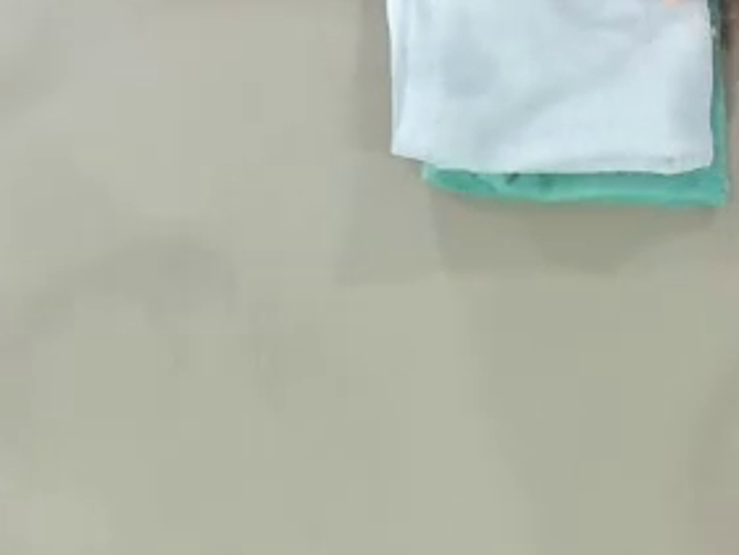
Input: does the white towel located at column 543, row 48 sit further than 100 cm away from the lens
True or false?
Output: false
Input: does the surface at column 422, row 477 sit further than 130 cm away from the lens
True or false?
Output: false
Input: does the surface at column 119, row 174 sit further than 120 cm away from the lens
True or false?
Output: false
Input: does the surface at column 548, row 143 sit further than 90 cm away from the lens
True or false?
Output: false
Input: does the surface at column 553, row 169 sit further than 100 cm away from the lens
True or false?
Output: false
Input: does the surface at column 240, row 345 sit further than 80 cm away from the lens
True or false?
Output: false
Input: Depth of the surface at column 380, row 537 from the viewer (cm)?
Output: ~53.5 cm
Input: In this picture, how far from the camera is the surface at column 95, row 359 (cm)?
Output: ~60.1 cm
